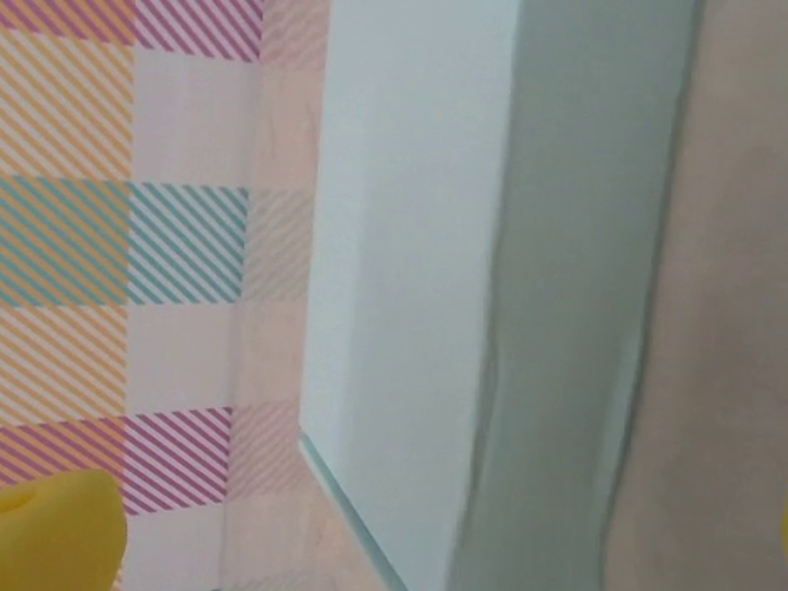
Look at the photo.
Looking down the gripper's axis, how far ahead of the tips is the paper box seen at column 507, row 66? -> Around 1.8 in.
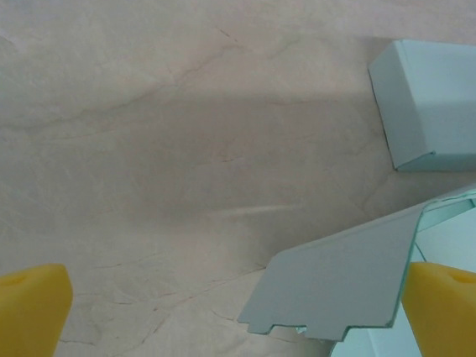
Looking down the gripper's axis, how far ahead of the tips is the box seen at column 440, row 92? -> Around 7.6 in.
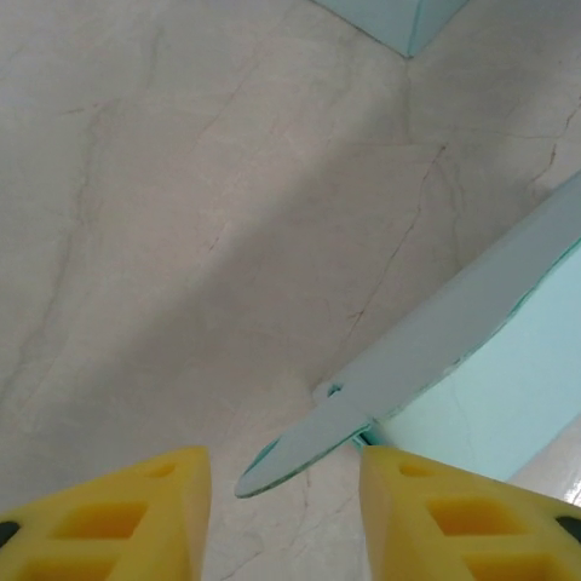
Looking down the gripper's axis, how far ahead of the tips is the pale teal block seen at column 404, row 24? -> Around 7.9 in.
